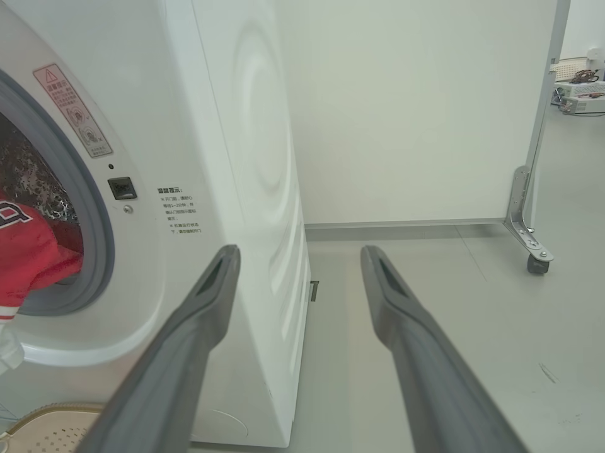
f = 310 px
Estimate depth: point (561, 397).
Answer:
Estimated at 0.530 metres.
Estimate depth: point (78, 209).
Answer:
Estimated at 0.303 metres.
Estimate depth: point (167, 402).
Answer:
Estimated at 0.056 metres.
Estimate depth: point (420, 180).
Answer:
Estimated at 0.913 metres.
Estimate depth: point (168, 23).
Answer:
Estimated at 0.216 metres.
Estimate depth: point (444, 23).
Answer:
Estimated at 0.748 metres.
